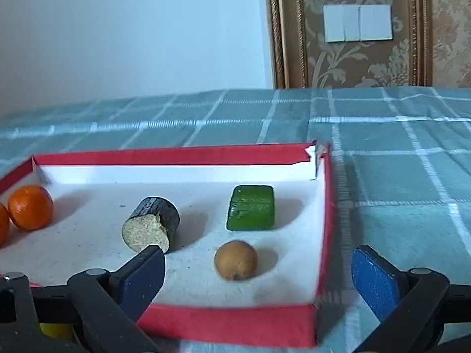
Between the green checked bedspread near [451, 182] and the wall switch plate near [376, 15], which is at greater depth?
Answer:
The wall switch plate
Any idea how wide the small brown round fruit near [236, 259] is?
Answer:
Approx. 26mm
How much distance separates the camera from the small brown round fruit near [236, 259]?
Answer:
Approx. 217mm
